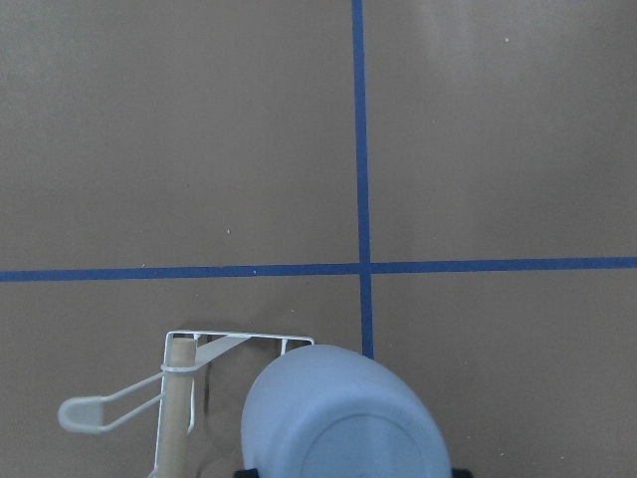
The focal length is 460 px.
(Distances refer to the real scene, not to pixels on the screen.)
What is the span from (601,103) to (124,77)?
0.46 meters

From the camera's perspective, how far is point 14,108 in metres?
0.46

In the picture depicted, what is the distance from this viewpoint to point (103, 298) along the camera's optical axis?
43.1 cm

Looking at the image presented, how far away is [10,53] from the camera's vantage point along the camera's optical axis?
463 mm

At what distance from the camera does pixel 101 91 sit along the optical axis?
453 millimetres

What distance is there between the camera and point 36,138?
45.2cm

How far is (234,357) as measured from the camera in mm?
417

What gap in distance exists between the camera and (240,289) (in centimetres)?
42.6

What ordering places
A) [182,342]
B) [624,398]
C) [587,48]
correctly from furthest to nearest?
[587,48] > [624,398] > [182,342]

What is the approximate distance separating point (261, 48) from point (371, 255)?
0.23m

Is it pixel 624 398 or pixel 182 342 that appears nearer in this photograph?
pixel 182 342

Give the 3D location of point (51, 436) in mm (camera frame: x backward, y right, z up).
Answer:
(-420, -244, -179)

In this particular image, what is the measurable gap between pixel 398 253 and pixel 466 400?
0.465 feet

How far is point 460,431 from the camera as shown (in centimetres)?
40.3

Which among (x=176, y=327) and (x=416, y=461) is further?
(x=176, y=327)

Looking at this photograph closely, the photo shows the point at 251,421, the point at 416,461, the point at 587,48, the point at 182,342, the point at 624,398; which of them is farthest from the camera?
the point at 587,48

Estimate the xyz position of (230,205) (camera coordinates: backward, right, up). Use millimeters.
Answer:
(-435, -83, 33)

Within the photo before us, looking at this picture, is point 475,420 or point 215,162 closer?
point 475,420

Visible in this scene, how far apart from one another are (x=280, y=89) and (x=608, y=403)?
0.41 metres

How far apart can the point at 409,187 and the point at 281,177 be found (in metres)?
0.12

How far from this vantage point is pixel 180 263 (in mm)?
431

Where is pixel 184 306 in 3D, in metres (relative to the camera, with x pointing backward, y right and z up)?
(-0.427, -0.124, -0.060)

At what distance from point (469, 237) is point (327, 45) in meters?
0.23
